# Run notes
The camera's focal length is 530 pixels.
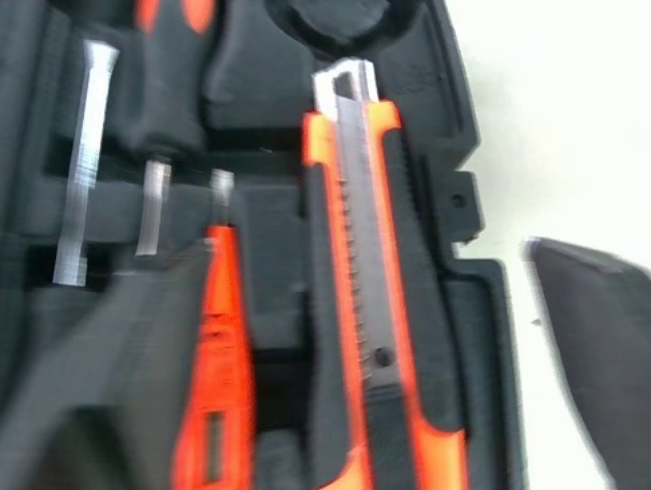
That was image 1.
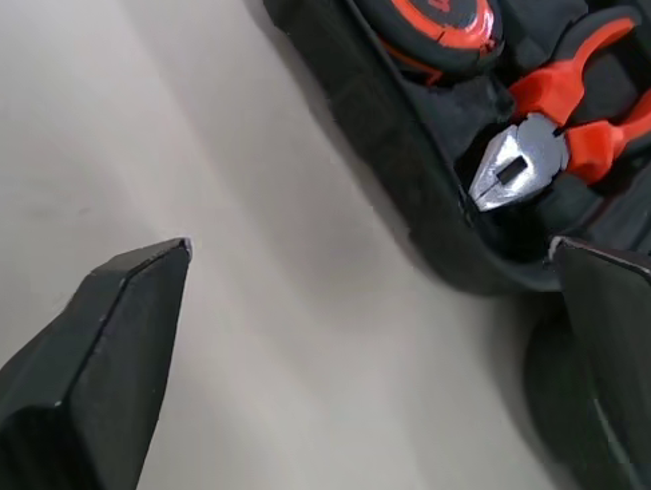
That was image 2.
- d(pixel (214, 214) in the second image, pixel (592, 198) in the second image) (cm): 12.0
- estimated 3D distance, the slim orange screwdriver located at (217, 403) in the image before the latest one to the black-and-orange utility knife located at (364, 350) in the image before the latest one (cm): 3.9
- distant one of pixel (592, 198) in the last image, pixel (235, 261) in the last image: pixel (592, 198) in the last image
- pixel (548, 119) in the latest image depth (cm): 16.5
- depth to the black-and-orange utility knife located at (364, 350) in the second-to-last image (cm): 13.5
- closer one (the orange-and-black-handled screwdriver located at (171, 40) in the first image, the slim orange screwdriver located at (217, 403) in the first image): slim orange screwdriver
